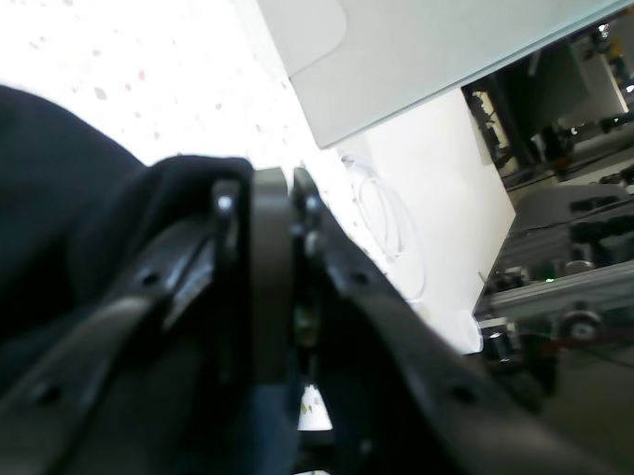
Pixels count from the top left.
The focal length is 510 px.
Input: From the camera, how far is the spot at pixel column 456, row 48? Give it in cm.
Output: around 57.7 centimeters
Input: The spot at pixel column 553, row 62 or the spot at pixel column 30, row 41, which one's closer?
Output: the spot at pixel column 30, row 41
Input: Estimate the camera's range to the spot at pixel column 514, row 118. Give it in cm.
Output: around 167.4 centimeters
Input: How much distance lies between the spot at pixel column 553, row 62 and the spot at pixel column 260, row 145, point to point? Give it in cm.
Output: around 128.6 centimeters
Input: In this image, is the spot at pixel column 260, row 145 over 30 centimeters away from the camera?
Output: yes
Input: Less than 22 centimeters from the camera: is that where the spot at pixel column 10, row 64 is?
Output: no
